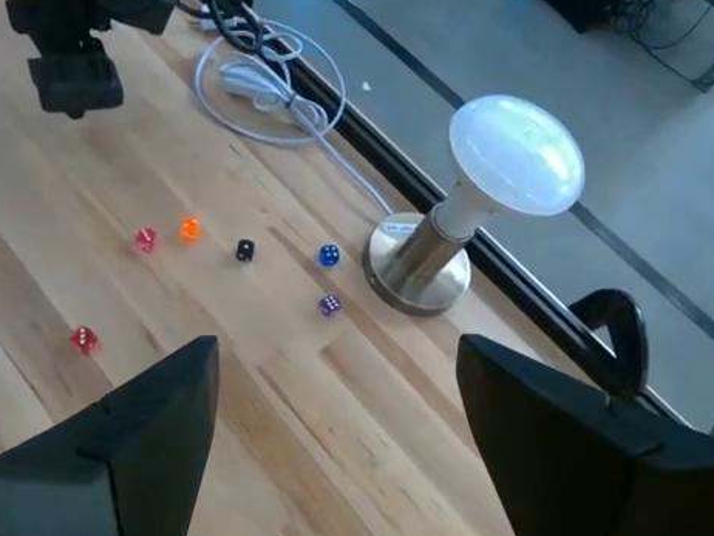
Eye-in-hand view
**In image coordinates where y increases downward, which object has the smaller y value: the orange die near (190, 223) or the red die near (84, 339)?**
The orange die

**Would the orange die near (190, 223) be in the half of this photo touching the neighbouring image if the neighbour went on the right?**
No

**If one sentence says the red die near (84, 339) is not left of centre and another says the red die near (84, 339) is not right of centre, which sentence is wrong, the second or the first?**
The first

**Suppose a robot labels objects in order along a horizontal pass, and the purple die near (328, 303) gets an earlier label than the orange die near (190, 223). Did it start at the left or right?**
Right

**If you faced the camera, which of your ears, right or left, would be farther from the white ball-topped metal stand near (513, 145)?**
Right

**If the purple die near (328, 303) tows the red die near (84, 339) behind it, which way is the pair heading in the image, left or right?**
Right

